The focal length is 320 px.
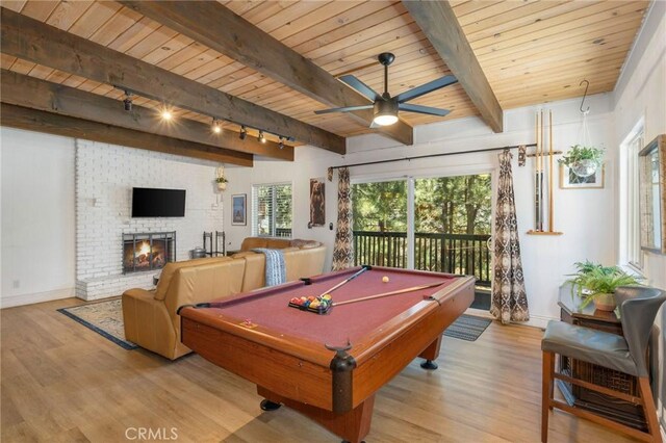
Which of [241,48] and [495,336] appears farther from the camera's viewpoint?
[495,336]

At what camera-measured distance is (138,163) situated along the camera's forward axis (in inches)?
243

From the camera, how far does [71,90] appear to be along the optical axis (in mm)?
3543

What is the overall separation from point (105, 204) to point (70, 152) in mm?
989

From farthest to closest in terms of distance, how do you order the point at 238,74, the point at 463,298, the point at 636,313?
1. the point at 238,74
2. the point at 463,298
3. the point at 636,313

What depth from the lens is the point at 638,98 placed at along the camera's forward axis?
2574mm

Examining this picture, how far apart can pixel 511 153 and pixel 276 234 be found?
184 inches

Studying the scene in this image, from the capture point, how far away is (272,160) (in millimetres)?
6891

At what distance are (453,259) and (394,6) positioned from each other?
3.98 meters

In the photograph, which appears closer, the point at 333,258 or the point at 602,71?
the point at 602,71

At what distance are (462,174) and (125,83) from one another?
4.14 metres

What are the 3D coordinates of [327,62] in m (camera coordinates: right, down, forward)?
(-0.05, -1.46, 2.92)

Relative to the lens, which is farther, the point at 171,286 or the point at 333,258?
the point at 333,258

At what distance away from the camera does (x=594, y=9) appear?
2164 mm

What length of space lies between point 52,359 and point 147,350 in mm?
813

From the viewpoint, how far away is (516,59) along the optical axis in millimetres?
2861

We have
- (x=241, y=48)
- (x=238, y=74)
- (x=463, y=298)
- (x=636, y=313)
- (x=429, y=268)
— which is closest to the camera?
(x=636, y=313)

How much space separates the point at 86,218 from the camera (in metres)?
5.49

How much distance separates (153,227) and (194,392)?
4775mm

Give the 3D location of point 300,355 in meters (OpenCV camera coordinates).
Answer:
(-0.14, 0.55, 1.31)

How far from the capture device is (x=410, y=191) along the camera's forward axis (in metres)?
5.05

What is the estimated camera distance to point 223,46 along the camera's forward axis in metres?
2.15

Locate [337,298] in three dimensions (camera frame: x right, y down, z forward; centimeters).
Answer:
(4, 58, 239)
